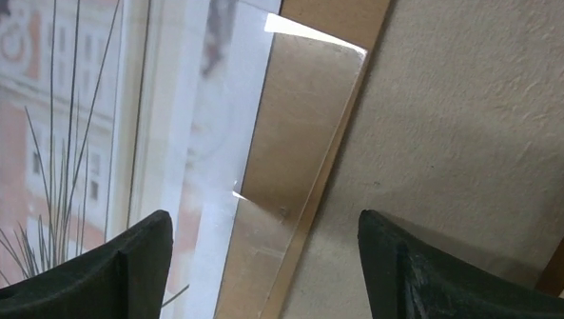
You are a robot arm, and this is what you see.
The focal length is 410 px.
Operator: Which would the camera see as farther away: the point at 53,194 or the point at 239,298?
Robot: Farther: the point at 53,194
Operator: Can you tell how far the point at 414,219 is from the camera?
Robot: About 14.4 cm.
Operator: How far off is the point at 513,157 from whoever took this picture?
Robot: Estimated at 12.8 cm.
